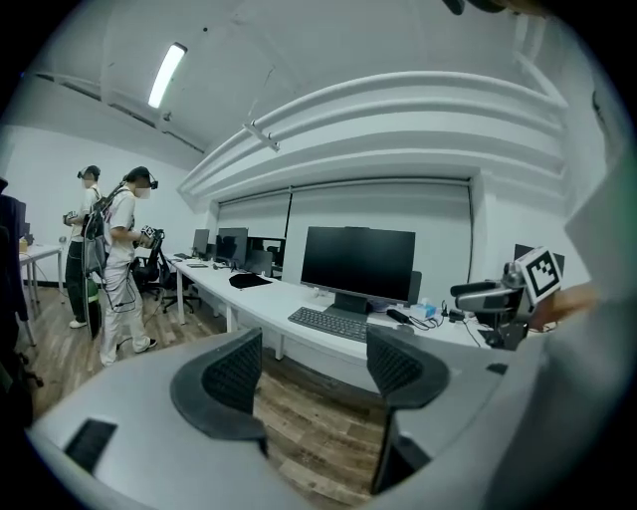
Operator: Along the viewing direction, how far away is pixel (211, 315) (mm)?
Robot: 1873 mm
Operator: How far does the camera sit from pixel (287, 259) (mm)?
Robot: 1673 mm
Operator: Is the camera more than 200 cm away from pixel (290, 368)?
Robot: no
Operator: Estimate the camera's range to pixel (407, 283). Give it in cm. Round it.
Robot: 60 cm
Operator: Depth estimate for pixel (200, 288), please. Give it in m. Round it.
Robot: 2.37 m
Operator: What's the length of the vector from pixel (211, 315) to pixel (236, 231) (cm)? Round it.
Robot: 139 cm
